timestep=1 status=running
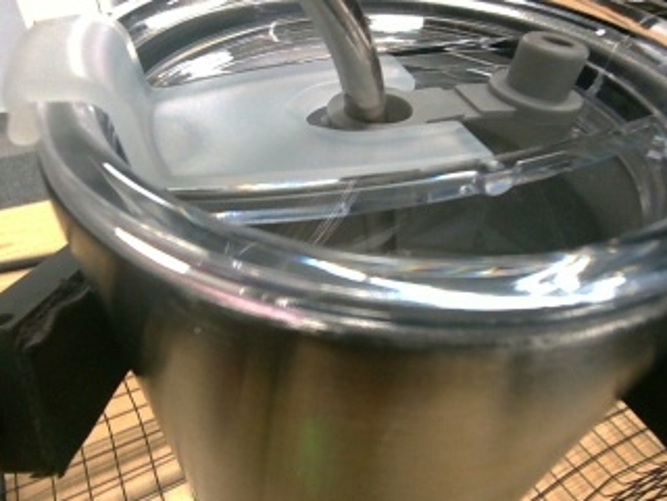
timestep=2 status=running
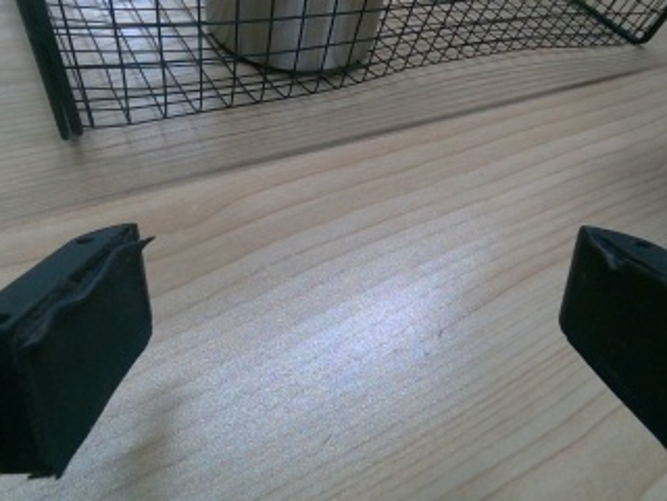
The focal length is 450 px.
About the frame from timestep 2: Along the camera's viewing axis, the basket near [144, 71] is 19.3 centimetres out.
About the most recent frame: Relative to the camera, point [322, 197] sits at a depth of 17.0 centimetres.
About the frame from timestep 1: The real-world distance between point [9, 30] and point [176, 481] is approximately 155.4 centimetres.
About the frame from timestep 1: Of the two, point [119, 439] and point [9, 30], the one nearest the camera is point [119, 439].
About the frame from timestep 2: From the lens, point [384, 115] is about 20.8 centimetres away.
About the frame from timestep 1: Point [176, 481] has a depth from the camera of 20.0 centimetres.
